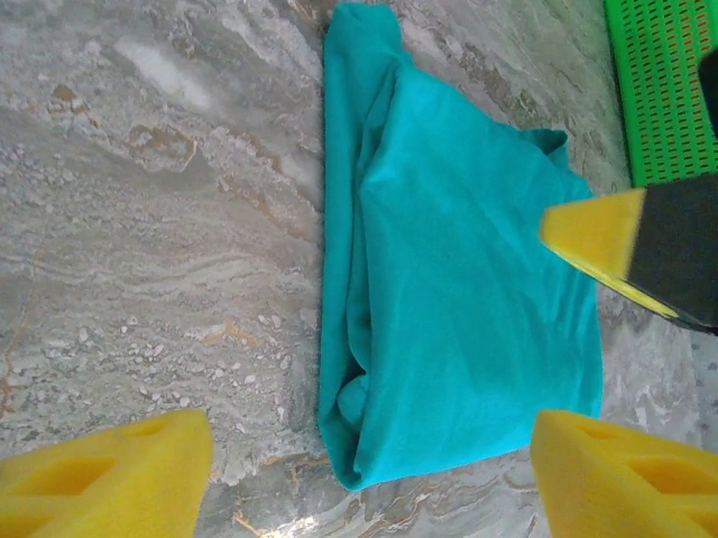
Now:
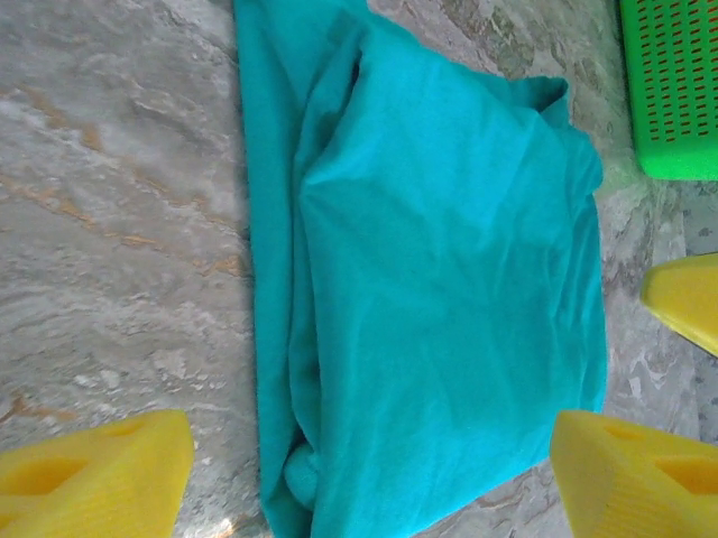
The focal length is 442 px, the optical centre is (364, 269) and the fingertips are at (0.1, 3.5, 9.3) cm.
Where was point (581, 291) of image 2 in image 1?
[577, 308]
